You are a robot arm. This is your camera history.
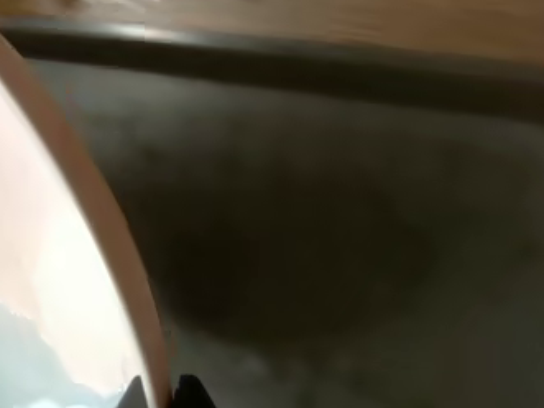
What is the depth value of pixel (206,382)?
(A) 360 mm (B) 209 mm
(B) 209 mm
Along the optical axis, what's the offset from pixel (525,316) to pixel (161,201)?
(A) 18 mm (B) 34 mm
(B) 34 mm
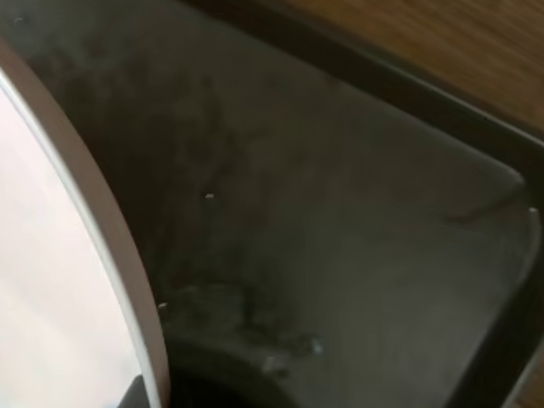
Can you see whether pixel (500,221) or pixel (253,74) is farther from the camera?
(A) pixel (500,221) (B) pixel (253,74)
(A) pixel (500,221)
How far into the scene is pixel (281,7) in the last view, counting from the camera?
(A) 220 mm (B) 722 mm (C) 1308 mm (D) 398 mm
(A) 220 mm
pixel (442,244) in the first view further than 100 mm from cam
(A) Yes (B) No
(A) Yes
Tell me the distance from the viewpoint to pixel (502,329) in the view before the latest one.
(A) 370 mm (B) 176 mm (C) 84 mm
(B) 176 mm
